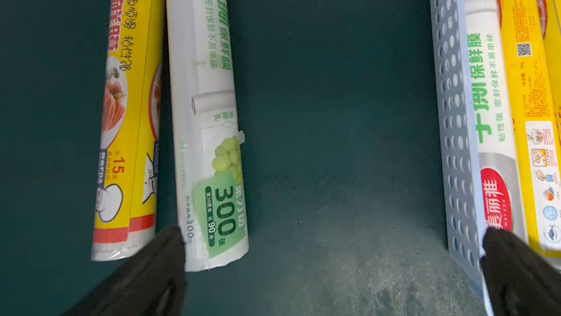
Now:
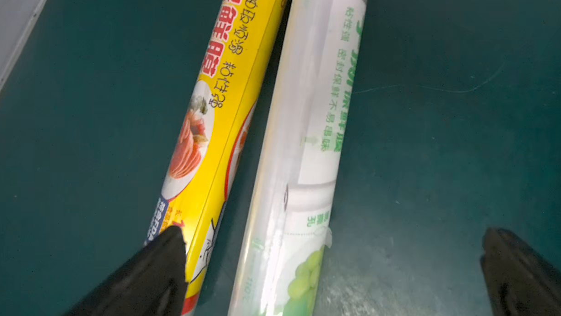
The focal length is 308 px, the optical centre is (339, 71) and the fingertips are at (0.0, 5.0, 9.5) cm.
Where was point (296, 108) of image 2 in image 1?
[184, 45]
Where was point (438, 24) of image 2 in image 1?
out of view
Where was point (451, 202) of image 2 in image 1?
[325, 82]
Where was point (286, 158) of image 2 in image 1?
[186, 81]
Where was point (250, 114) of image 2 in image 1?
[157, 72]
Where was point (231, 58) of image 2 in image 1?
[128, 32]
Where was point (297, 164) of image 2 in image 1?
[195, 82]
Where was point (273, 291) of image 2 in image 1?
[200, 169]
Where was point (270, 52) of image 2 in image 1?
[161, 23]
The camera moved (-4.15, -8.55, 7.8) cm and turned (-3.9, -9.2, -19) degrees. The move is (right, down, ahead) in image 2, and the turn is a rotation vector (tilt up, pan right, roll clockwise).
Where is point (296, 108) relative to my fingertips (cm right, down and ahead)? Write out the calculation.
In image 1: (184, 45)
Lens distortion: small
With the camera's turn undone = (184, 45) rotated by (3.9, 9.2, 19) degrees = (258, -13)
Parallax in y = -13 - 108 = -121 px
Pixels from centre = -13 - 71 = -84 px
Depth = (focal length · move down - pixels from centre · move ahead) / parallax = (308 · (-8.55) - (-84) · 7.8) / (-121) = (-2633.4 - (-655.2)) / (-121) = -1978.2 / (-121) = 16.3 cm
Right of the camera ≈ -2.2 cm
Down from the camera ≈ 1.8 cm
From the fingertips = (right, down, depth) - fingertips = (-2.2, 1.8, 16.3) - (0.0, 5.0, 9.5) = (-2.2, -3.2, 6.8) cm
Between the fingers? no
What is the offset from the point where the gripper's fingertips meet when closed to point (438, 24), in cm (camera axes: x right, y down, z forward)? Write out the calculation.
In image 1: out of view, so can't triangulate
Depth by eye ≈ 21.7 cm
Right of the camera ≈ 7.0 cm
Down from the camera ≈ -3.1 cm
From the fingertips = (right, down, depth) - fingertips = (7.0, -3.1, 21.7) - (0.0, 5.0, 9.5) = (7.0, -8.1, 12.2) cm
Between the fingers? no
